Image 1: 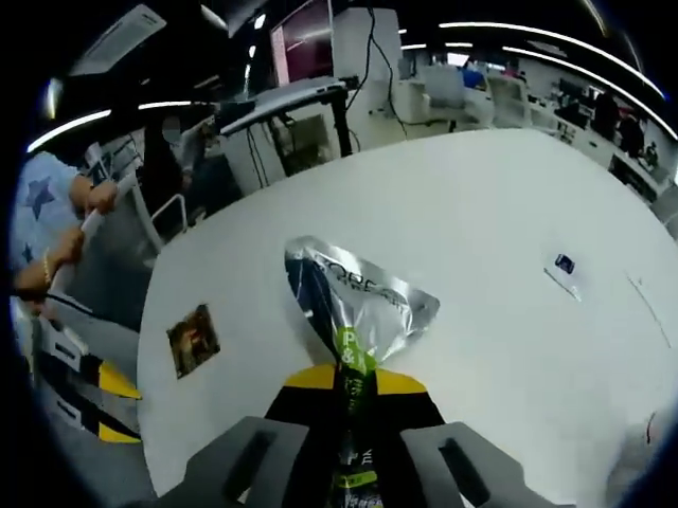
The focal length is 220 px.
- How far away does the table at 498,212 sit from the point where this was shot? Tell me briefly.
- Maybe 214 millimetres.
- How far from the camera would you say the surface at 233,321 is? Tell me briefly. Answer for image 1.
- About 172 millimetres from the camera.
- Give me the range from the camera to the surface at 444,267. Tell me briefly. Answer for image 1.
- Estimated at 177 millimetres.
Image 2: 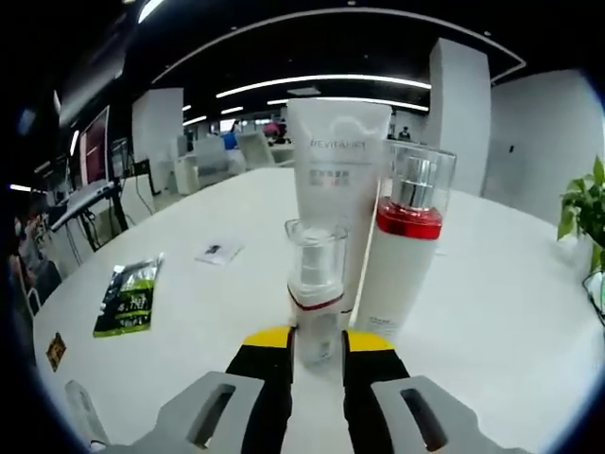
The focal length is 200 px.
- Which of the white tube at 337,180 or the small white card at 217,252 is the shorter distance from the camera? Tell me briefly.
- The white tube, by the look of it.
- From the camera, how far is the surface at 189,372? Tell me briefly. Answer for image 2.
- 121 millimetres, roughly.
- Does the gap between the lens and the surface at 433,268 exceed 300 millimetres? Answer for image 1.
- No
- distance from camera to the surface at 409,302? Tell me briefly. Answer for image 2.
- 115 millimetres, roughly.
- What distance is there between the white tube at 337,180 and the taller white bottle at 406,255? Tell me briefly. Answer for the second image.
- roughly 55 millimetres
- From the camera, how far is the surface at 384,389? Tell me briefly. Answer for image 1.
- 84 millimetres from the camera.
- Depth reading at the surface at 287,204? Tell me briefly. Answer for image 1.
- Depth: 282 millimetres.
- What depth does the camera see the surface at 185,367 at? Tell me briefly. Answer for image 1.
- 144 millimetres, roughly.
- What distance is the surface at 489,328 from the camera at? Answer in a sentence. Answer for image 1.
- It's about 134 millimetres away.
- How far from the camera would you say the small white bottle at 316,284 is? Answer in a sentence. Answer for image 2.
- I'd estimate 92 millimetres.
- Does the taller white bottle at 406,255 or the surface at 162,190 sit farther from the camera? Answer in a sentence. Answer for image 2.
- That would be the surface at 162,190.
